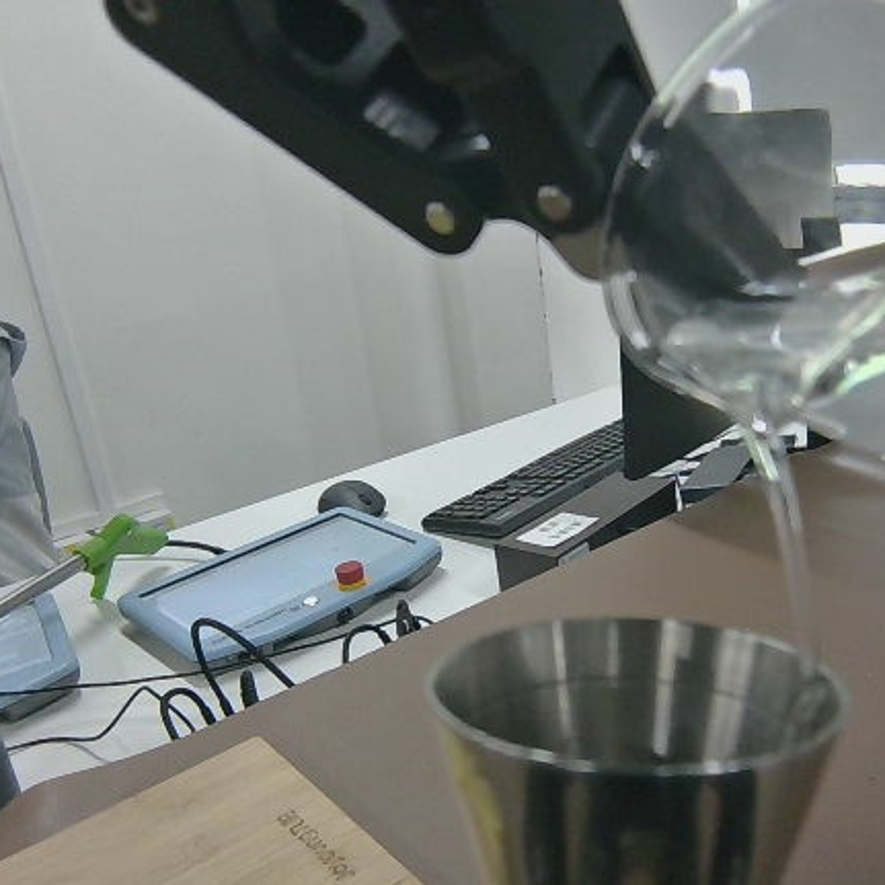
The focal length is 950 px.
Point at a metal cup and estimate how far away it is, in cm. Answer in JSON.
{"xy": [629, 795], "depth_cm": 8.5}
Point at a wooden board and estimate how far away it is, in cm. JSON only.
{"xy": [228, 873], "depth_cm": 47.5}
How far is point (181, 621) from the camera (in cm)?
97.1
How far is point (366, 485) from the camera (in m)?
1.290
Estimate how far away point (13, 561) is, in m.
1.194
